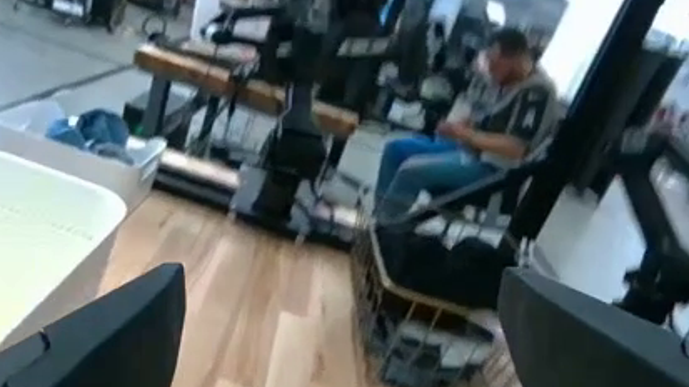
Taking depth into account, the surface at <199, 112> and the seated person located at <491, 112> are 1463 mm apart.
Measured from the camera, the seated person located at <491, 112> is 2763 mm away.
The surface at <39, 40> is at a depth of 4525 mm.
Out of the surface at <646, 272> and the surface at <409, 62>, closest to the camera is the surface at <409, 62>.
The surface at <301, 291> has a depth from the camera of 689 mm.
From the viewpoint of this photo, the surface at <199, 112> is 2710 mm away.
